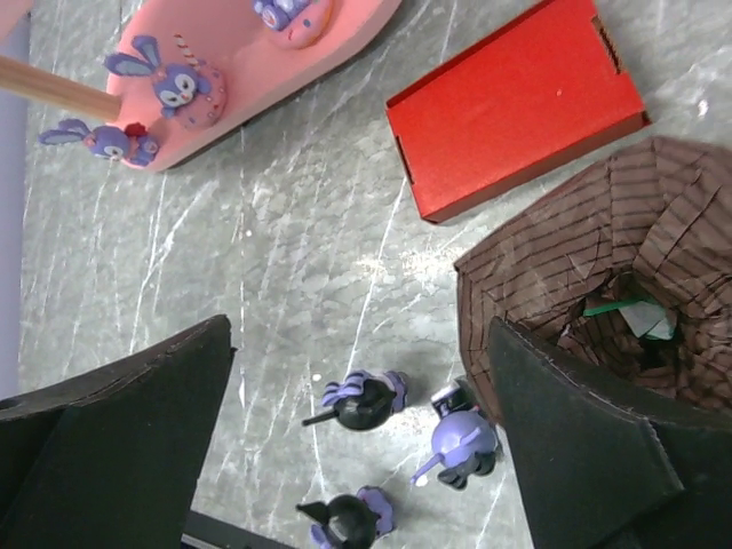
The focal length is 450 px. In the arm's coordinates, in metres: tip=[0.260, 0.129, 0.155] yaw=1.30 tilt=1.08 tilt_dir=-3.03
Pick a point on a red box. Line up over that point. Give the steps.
Red box: pixel (542, 92)
Spot straight below the gripper: (508, 321)
Gap right in the picture ≈ 0.031 m
Gap up in the picture ≈ 0.123 m
Picture right, in the arm's axes = (cos(yaw), sin(yaw)) = (cos(1.30), sin(1.30)) = (0.267, 0.964)
Picture up, in the arm's axes = (-sin(yaw), cos(yaw)) = (-0.964, 0.267)
Move = gap right × picture right + gap up × picture up = 0.031 × (0.267, 0.964) + 0.123 × (-0.964, 0.267) = (-0.110, 0.063) m
New position = tip + move = (0.260, 0.129) + (-0.110, 0.063) = (0.150, 0.192) m
Distance to move = √((-0.110)² + 0.063²) = 0.127 m
Lined up to begin with (within 0.02 m)? 0.127 ≥ 0.02, so no
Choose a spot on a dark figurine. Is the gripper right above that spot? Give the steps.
Dark figurine: pixel (364, 400)
Spot straight below the gripper: (508, 321)
Gap right in the picture ≈ -0.067 m
Gap up in the picture ≈ -0.046 m
Picture right, in the arm's axes = (cos(yaw), sin(yaw)) = (cos(1.30), sin(1.30)) = (0.267, 0.964)
Picture up, in the arm's axes = (-sin(yaw), cos(yaw)) = (-0.964, 0.267)
Move = gap right × picture right + gap up × picture up = -0.067 × (0.267, 0.964) + (-0.046) × (-0.964, 0.267) = (0.026, -0.077) m
New position = tip + move = (0.260, 0.129) + (0.026, -0.077) = (0.286, 0.052) m
Distance to move = √(0.026² + (-0.077)²) = 0.081 m
Lined up (within 0.02 m)? 0.081 ≥ 0.02, so no
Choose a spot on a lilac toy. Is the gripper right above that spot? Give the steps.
Lilac toy: pixel (466, 443)
Spot straight below the gripper: (508, 321)
Gap right in the picture ≈ -0.011 m
Gap up in the picture ≈ -0.063 m
Picture right, in the arm's axes = (cos(yaw), sin(yaw)) = (cos(1.30), sin(1.30)) = (0.267, 0.964)
Picture up, in the arm's axes = (-sin(yaw), cos(yaw)) = (-0.964, 0.267)
Move = gap right × picture right + gap up × picture up = -0.011 × (0.267, 0.964) + (-0.063) × (-0.964, 0.267) = (0.058, -0.027) m
New position = tip + move = (0.260, 0.129) + (0.058, -0.027) = (0.318, 0.102) m
Distance to move = √(0.058² + (-0.027)²) = 0.064 m
Lined up (within 0.02 m)? 0.064 ≥ 0.02, so no
